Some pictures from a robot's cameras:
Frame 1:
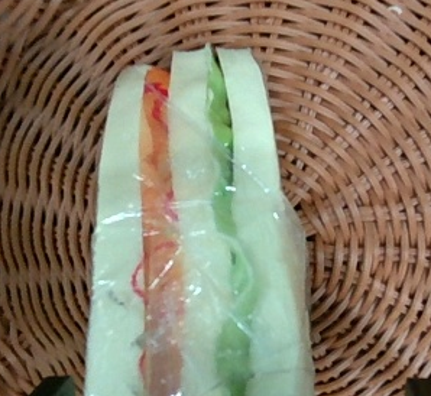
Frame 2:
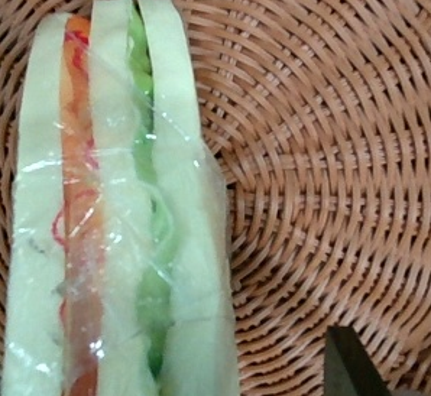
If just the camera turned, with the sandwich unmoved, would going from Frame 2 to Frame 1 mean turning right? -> no
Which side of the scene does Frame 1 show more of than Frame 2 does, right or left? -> left
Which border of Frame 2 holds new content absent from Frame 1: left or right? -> right
